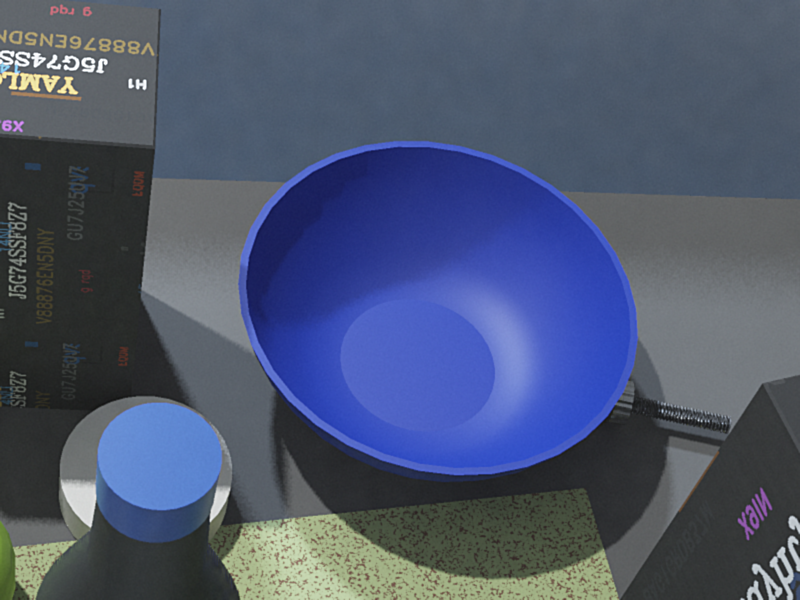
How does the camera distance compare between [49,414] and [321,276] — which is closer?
[49,414]

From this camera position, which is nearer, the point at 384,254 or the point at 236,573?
the point at 236,573

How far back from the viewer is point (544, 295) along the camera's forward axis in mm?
730

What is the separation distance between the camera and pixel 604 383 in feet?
2.241

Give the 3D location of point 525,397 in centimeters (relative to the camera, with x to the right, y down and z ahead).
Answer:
(5.3, 4.1, 71.2)

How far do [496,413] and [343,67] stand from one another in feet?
1.085

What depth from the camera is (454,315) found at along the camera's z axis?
28.96 inches

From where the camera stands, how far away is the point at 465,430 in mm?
701

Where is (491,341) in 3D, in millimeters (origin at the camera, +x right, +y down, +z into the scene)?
(40, 18, 731)

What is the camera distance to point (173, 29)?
934 mm

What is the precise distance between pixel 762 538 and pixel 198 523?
0.185m

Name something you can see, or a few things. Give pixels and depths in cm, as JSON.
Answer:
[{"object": "bolt", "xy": [665, 412], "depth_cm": 71.6}]

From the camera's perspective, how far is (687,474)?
714 millimetres

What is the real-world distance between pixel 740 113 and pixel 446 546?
0.473m

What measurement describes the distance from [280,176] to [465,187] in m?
0.334

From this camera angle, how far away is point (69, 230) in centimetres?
58.2

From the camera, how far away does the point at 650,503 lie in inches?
27.66
